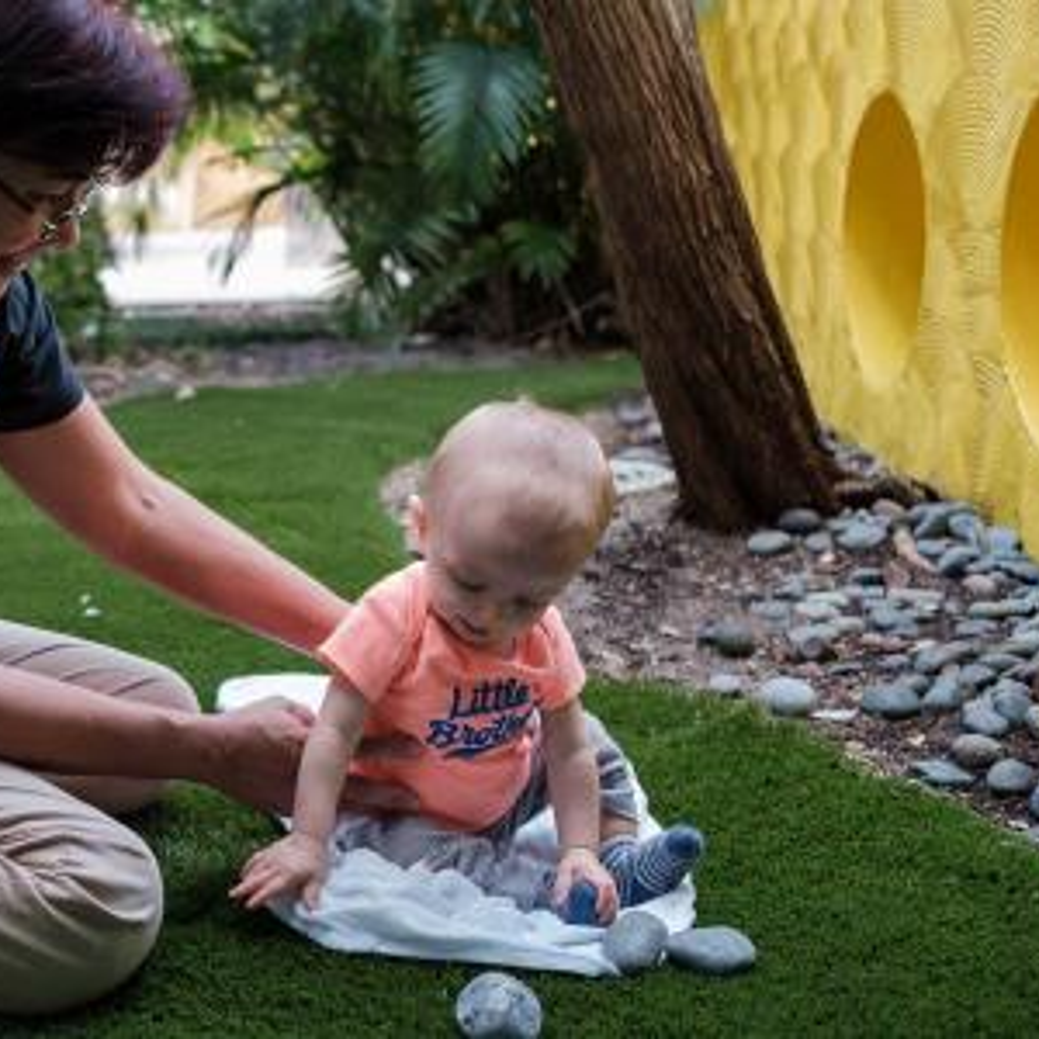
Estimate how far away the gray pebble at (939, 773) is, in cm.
272.1
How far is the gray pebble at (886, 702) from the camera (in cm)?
303.5
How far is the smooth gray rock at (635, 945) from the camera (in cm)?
207.2
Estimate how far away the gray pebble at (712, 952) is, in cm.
206.6
